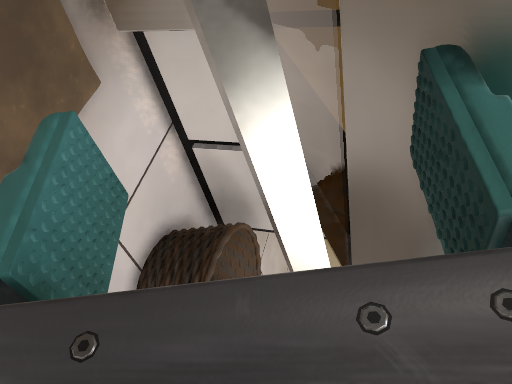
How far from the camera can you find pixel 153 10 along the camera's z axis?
640 mm

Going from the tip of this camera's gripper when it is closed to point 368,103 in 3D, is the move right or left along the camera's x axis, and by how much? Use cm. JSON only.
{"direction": "right", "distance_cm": 4.7}

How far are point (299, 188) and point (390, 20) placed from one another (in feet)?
0.197

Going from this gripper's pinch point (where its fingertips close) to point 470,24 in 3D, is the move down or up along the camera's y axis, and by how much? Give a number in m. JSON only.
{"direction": "up", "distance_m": 0.022}

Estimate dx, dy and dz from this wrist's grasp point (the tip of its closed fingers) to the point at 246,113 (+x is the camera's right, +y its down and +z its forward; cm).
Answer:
(-0.1, -0.1, -2.4)

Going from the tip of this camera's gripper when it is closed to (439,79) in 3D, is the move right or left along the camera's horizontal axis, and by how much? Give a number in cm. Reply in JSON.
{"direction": "right", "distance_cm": 4.3}

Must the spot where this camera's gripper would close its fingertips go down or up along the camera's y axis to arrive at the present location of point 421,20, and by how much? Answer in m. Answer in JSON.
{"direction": "up", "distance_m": 0.030}

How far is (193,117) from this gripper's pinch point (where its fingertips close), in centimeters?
79.0

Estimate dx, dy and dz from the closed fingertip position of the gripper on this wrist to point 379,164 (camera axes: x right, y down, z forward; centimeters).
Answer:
(5.5, 0.5, 6.3)

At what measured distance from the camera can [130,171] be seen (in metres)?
0.826

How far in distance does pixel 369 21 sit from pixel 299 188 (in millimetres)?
66

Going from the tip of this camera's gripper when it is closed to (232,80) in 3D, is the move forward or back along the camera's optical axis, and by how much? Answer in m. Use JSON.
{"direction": "back", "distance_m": 0.032}

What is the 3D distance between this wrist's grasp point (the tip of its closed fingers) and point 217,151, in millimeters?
840

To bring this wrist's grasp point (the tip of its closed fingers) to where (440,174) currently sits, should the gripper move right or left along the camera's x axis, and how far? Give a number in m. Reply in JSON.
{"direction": "right", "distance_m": 0.046}

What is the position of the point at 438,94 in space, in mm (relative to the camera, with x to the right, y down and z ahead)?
(41, -22, 100)

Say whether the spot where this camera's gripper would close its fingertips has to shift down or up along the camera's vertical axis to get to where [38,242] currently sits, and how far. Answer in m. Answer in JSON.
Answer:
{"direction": "down", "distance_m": 0.029}

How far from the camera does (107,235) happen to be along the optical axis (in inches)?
5.16

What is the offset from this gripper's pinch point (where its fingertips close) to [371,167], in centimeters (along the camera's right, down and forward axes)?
(5.4, 0.6, 7.4)

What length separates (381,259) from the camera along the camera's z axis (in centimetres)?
24.4

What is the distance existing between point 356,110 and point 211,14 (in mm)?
122
